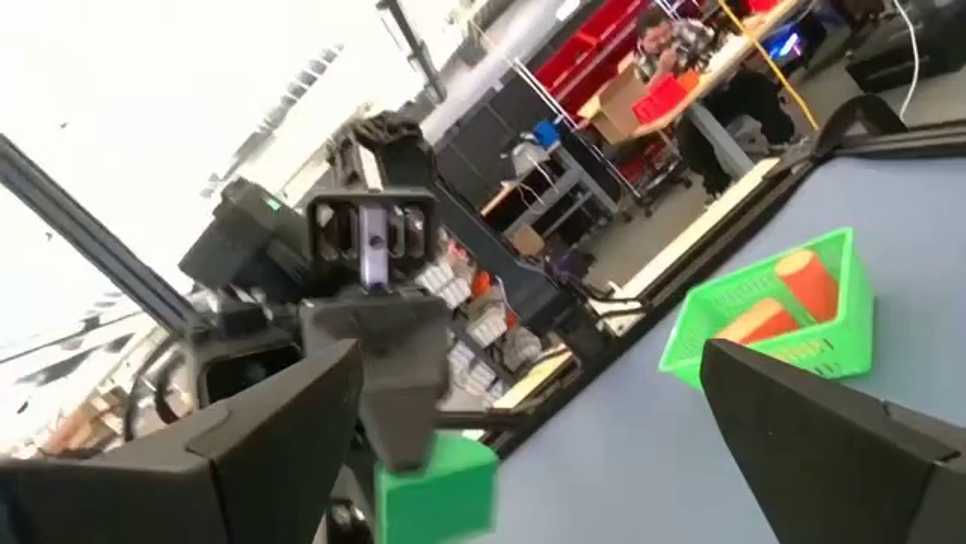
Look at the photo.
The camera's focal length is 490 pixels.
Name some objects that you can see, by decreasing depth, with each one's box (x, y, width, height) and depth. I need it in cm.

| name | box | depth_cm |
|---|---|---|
| cardboard box | [590, 63, 56, 81] | 277.5 |
| red plastic bin | [632, 74, 56, 50] | 236.9 |
| orange cylinder | [715, 298, 83, 47] | 40.1 |
| orange cylinder | [776, 249, 63, 74] | 37.1 |
| green plastic basket | [660, 228, 214, 162] | 32.0 |

